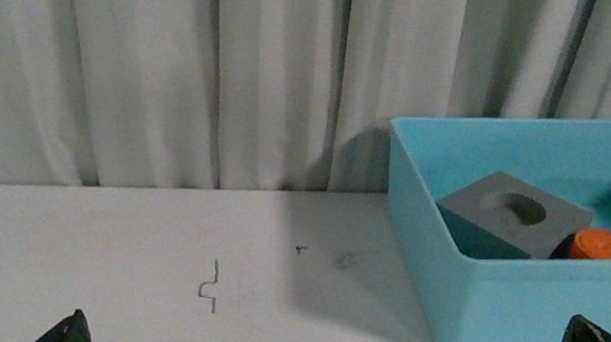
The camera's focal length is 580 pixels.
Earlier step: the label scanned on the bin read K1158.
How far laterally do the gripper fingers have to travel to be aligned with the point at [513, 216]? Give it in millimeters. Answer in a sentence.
With respect to the gripper tips, the lateral displacement of the point at [513, 216] is 194 mm right.

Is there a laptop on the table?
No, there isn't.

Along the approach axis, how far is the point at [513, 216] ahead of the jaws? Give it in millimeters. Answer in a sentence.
Counting only the direction the gripper points, the point at [513, 216] is ahead of the jaw tips by 317 mm.

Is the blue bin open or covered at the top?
Open

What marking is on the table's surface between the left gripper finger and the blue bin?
A dark, squiggly line and a small dark mark

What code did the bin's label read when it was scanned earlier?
K1158

